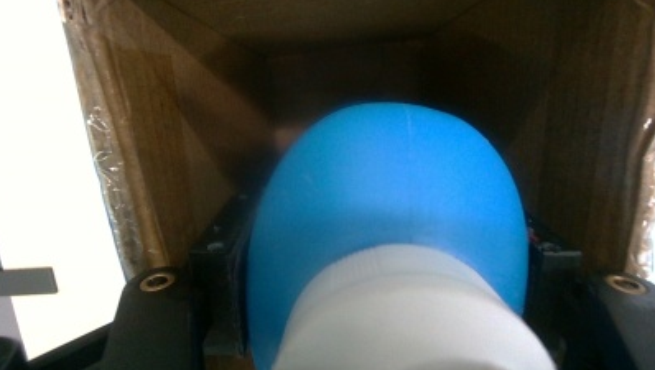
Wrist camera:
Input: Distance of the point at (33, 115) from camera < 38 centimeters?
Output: yes
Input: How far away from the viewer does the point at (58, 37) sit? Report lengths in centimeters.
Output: 22.9 centimeters
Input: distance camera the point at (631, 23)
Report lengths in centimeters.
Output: 6.5 centimeters
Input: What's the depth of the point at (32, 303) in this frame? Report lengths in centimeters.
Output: 27.6 centimeters
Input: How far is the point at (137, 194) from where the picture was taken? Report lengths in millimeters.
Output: 69 millimeters
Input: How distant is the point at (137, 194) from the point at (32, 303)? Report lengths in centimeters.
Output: 29.6 centimeters
